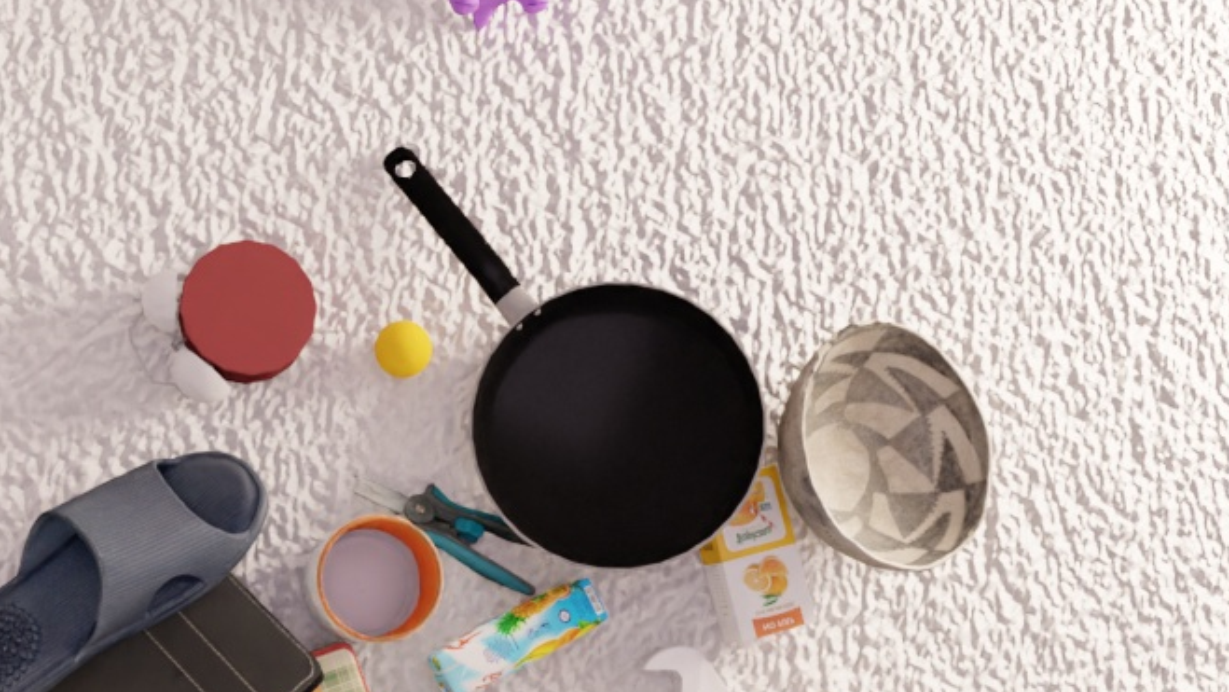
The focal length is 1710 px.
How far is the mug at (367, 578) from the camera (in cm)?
114.2
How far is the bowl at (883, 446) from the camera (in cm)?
122.5
